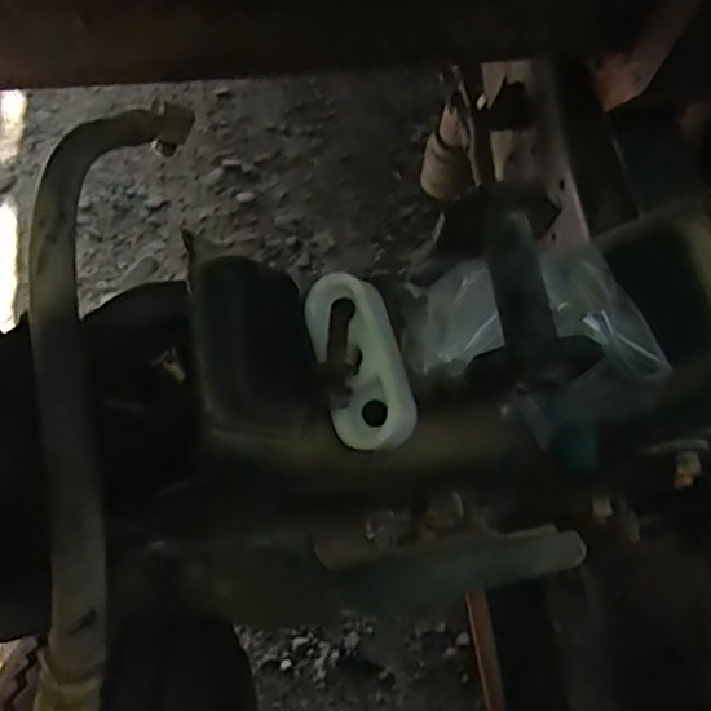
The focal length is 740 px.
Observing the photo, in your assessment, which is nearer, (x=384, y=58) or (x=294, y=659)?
(x=384, y=58)

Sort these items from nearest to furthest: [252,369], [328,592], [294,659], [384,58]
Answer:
[252,369] → [328,592] → [384,58] → [294,659]

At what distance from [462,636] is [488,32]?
2.939ft

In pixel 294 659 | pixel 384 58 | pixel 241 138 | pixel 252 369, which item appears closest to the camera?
pixel 252 369

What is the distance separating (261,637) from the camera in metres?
1.113

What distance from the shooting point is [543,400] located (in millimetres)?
268

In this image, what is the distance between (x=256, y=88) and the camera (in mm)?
1446

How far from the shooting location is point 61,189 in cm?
30.5

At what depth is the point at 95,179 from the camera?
1.414 meters

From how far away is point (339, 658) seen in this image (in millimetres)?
1111

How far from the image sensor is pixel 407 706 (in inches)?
43.01

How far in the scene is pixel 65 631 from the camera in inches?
9.85

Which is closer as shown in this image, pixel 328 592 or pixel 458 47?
pixel 328 592

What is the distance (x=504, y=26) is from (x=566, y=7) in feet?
0.146

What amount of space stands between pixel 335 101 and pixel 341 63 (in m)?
0.959

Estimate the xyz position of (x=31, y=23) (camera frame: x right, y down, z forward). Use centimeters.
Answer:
(-20.1, -20.5, 45.5)

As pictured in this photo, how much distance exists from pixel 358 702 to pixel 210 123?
1.068m

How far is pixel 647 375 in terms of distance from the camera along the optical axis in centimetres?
24.9

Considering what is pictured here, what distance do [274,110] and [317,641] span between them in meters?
0.972

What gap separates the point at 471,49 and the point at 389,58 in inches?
2.28

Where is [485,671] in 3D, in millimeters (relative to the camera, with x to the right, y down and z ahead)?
(149, 362, 841)

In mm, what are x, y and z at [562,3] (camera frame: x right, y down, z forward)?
(140, -238, 497)

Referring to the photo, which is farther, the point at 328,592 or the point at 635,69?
the point at 635,69
